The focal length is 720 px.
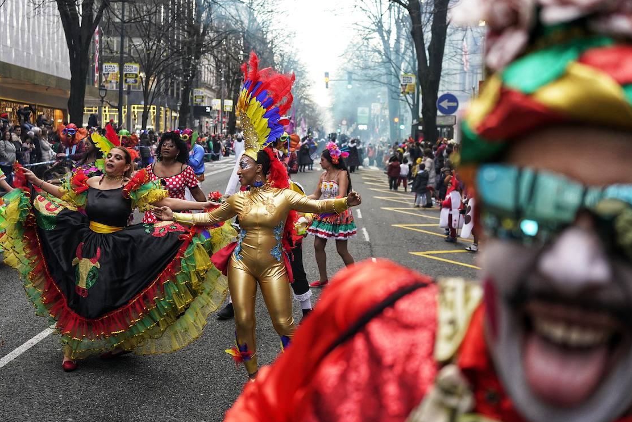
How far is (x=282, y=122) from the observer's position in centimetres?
642

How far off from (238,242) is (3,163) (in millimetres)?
10821

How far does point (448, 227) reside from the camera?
14.8 meters

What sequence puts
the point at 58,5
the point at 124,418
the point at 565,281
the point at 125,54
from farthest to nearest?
the point at 125,54 > the point at 58,5 > the point at 124,418 > the point at 565,281

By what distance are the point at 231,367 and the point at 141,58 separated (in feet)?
111

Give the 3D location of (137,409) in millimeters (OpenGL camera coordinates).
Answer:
(-1280, -1418, -5229)

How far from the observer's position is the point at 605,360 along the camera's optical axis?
0.95 m

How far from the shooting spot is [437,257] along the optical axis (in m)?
12.7

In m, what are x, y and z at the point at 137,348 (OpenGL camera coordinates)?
(-1.52, -1.17, -6.21)

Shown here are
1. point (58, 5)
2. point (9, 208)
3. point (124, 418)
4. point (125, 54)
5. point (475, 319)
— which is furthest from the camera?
point (125, 54)

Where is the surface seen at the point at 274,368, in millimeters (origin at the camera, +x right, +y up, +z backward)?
(-81, -309, -1429)

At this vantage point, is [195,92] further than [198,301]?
Yes

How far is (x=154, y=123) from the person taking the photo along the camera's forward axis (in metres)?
61.7

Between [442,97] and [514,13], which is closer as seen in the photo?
[514,13]

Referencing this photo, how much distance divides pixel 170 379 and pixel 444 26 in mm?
17048

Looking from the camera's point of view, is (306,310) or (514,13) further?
(306,310)

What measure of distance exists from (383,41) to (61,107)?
20.6 m

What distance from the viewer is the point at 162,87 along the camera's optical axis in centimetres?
5311

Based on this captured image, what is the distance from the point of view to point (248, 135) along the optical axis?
6.31 m

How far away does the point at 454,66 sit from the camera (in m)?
69.7

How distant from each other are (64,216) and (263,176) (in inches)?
72.3

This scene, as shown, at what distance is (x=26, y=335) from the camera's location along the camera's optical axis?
706 cm

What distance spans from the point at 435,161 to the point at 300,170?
60.7 ft
